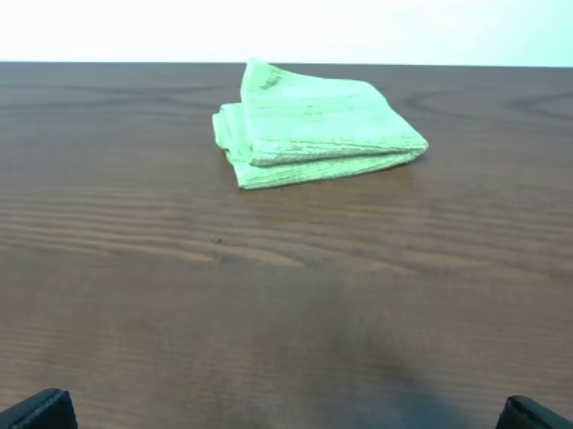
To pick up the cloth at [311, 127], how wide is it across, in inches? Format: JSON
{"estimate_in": 6.1}
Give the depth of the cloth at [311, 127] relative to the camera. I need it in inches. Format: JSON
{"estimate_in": 14.8}
